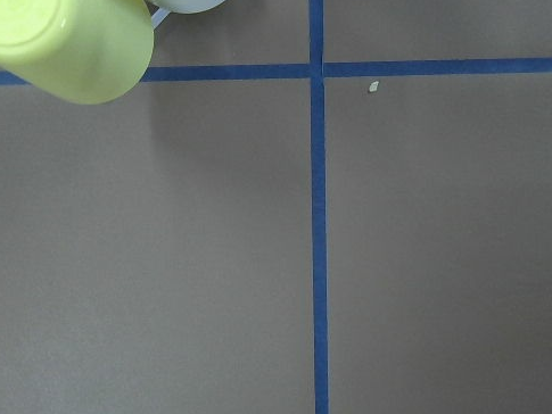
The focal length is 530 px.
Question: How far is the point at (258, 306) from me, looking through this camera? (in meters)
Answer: approximately 0.381 m

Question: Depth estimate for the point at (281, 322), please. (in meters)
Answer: approximately 0.381 m

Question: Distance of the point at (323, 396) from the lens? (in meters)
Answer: approximately 0.383 m

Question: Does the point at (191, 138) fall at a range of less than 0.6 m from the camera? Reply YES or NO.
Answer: YES

